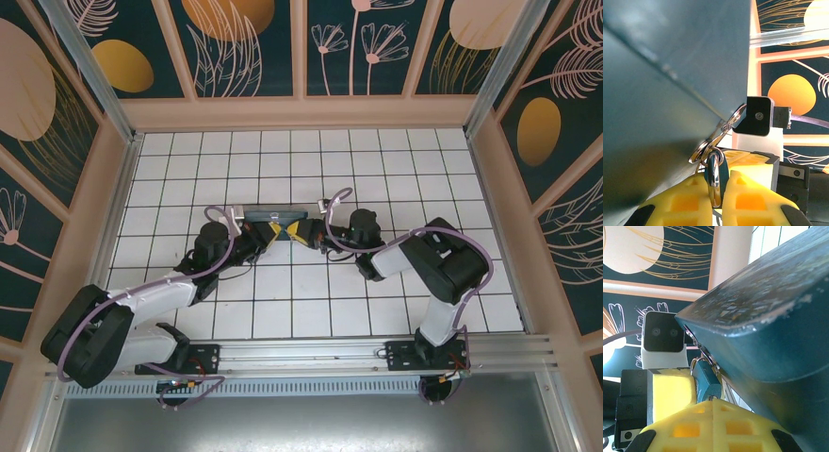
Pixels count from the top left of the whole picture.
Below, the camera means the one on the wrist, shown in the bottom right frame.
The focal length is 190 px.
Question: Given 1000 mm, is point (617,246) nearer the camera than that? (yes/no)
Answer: yes

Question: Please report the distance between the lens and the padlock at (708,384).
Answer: The distance from the camera to the padlock at (708,384) is 102 mm.

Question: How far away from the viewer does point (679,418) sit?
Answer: In this image, the depth of point (679,418) is roughly 71 mm.

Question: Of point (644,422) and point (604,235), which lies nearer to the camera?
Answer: When point (644,422) and point (604,235) are compared by distance to the camera, the closer is point (644,422).

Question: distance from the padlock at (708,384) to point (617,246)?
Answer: The distance separating the padlock at (708,384) and point (617,246) is roughly 661 mm.

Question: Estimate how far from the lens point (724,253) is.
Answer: From the lens, point (724,253) is about 620 mm away.

